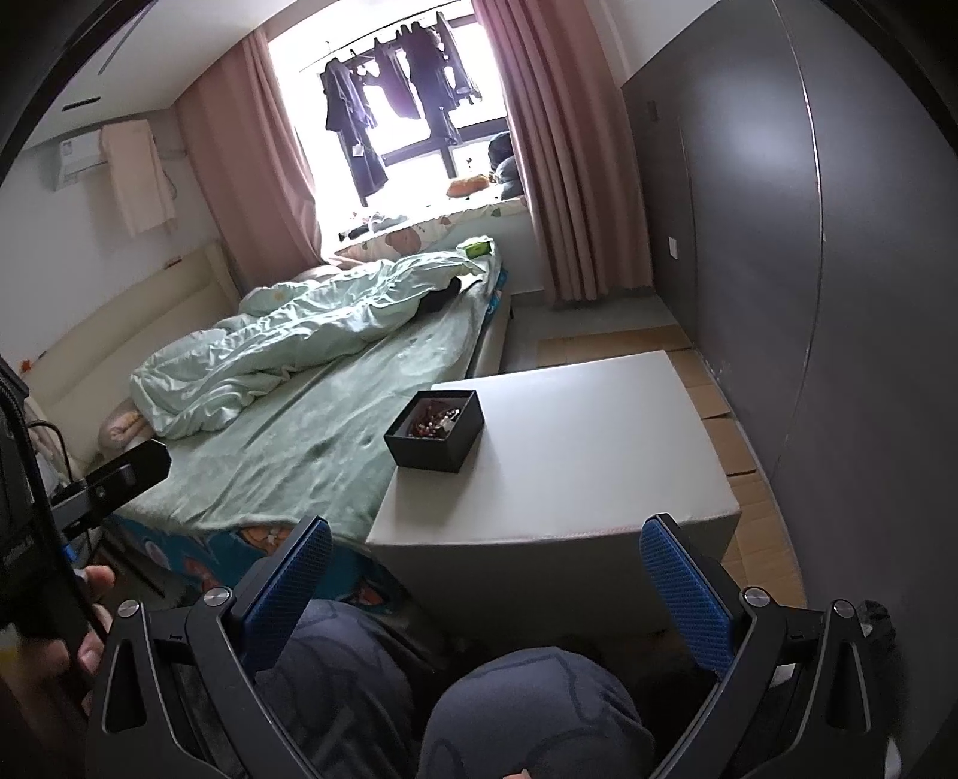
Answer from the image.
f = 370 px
For the cream headboard at (187, 298) to get to the black box at (447, 453), it must be dragged across the image to the right.
the cream headboard at (187, 298) is the destination; in depth from the camera, the black box at (447, 453) goes farther
Considering only the image's vertical axis, the way the cream headboard at (187, 298) lies from the black box at (447, 453) is up.
